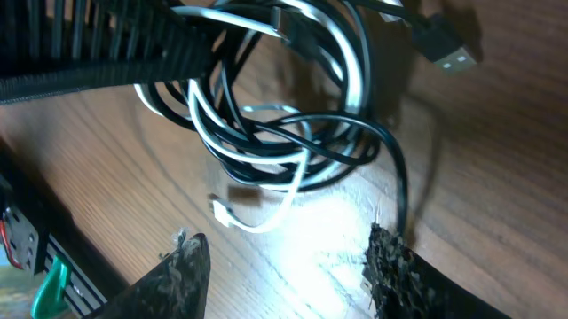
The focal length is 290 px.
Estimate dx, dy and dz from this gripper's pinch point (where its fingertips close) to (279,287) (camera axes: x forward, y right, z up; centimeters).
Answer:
(9.4, -0.1, -5.0)

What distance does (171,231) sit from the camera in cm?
23.2

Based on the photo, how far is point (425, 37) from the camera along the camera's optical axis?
0.362 ft

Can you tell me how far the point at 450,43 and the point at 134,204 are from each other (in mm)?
254

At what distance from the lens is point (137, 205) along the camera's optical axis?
0.249 meters

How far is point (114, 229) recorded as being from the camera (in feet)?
0.888

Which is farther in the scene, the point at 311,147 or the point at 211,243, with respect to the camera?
the point at 211,243

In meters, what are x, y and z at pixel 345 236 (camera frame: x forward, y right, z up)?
(0.162, 0.036, -0.044)

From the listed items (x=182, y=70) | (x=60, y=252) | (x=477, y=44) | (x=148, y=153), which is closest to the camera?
(x=182, y=70)

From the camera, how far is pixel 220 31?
108 mm

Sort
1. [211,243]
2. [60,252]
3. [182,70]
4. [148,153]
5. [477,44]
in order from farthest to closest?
[60,252] → [148,153] → [211,243] → [477,44] → [182,70]

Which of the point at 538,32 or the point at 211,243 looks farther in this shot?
the point at 211,243

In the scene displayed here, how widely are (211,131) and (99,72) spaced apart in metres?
0.049

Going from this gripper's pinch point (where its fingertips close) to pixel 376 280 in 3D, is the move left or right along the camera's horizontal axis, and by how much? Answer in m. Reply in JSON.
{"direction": "right", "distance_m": 0.030}

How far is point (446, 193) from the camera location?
135mm

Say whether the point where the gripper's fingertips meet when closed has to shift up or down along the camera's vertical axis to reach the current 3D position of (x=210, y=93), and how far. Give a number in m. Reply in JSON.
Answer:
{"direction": "up", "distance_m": 0.062}

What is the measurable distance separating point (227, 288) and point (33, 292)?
0.809 feet

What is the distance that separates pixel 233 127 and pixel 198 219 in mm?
113

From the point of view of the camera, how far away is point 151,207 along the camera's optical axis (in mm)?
240

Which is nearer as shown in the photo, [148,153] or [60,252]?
[148,153]

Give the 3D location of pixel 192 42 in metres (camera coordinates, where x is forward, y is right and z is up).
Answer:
(0.095, -0.030, 0.039)

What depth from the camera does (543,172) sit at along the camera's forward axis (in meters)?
0.117

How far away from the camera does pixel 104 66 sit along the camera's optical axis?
0.087 meters

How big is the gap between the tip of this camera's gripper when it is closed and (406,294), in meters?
0.040

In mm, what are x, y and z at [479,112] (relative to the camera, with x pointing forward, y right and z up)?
(125, 86, 20)

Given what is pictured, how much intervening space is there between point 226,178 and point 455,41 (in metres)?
0.148

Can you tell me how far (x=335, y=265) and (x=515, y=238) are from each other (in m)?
0.087
